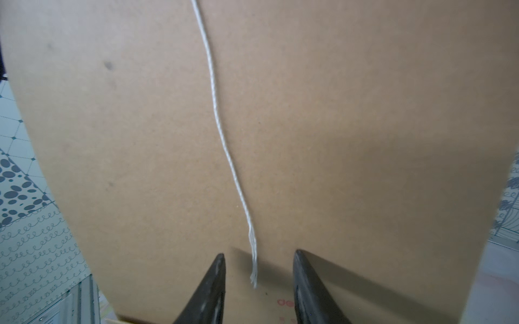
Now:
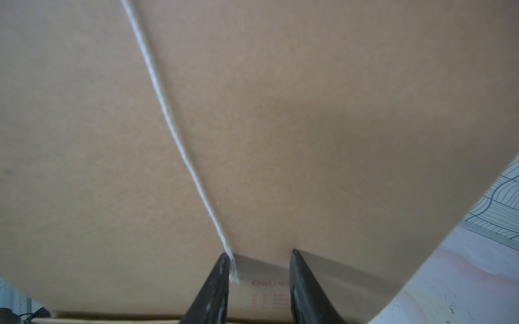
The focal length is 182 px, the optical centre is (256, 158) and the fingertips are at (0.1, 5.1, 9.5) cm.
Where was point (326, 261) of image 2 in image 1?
[336, 268]
